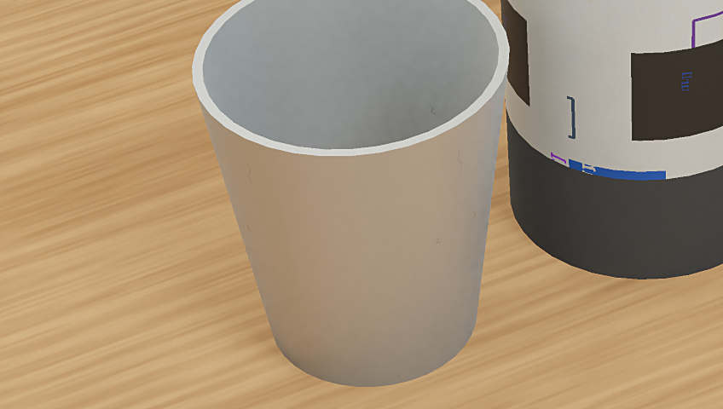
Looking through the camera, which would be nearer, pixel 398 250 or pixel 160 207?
pixel 398 250

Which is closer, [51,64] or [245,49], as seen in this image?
[245,49]

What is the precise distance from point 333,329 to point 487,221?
0.056 meters

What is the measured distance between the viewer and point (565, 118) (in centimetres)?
81.2

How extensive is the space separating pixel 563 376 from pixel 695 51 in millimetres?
106

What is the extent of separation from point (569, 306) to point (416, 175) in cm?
10.5

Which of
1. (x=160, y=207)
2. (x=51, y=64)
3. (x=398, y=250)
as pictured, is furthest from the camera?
(x=51, y=64)

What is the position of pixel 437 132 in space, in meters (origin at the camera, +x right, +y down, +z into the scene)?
(0.021, -0.020, 0.743)

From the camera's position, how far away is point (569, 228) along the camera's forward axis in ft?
2.753

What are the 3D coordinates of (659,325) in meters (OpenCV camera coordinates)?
(0.091, 0.037, 0.824)

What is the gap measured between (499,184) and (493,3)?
10.3 cm

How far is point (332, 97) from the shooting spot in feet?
2.715

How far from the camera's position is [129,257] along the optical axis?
0.867 metres

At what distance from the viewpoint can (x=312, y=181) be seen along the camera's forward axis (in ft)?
2.454

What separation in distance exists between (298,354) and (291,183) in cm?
8.1

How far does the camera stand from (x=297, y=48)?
815 mm

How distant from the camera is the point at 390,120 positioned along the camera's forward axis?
2.728ft

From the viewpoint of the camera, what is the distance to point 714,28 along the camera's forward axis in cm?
78.4

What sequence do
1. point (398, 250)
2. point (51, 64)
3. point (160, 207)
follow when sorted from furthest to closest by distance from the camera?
point (51, 64), point (160, 207), point (398, 250)

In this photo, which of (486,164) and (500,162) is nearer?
(486,164)

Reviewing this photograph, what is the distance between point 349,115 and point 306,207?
8.1 centimetres

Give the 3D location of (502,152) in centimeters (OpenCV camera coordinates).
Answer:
(4.7, -1.7, 89.6)

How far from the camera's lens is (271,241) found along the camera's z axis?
0.777m
